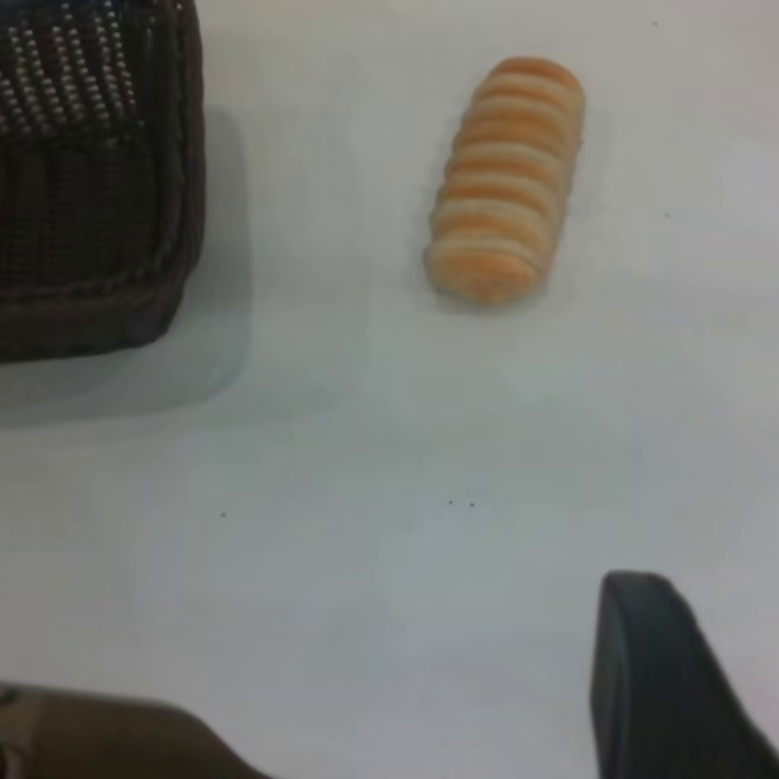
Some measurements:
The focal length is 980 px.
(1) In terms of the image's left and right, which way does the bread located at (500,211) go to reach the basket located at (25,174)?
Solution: left
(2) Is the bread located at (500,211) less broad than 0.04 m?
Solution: No
